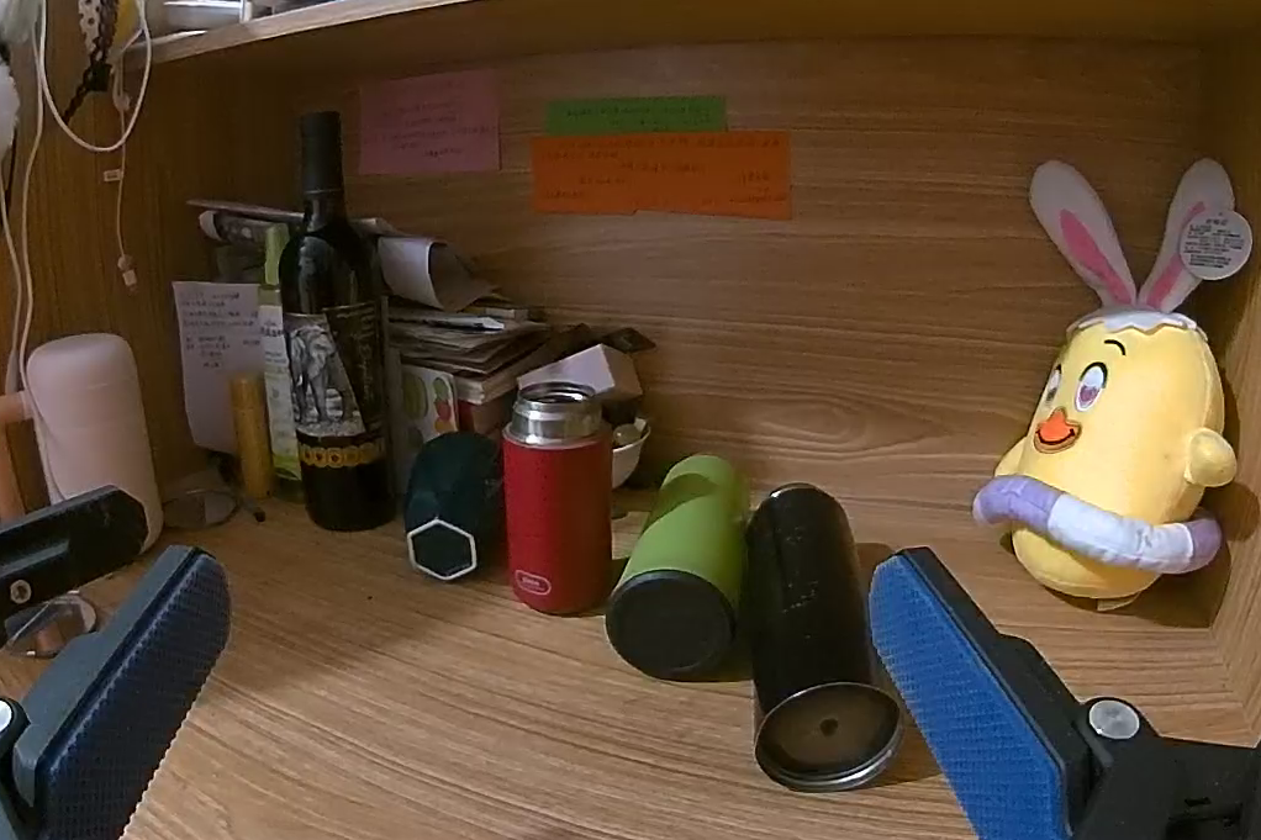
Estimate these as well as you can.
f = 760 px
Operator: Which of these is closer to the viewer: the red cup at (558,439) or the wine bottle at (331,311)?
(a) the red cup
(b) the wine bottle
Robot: (a) the red cup
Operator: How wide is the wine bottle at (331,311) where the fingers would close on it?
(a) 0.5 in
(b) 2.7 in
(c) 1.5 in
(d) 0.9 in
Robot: (b) 2.7 in
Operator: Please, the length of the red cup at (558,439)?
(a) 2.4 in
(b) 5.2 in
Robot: (b) 5.2 in
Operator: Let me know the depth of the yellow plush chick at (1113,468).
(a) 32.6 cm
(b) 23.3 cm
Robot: (a) 32.6 cm
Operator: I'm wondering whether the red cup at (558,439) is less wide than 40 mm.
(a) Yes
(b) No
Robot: (b) No
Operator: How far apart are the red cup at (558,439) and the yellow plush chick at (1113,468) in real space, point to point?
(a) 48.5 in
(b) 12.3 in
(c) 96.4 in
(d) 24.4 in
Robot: (b) 12.3 in
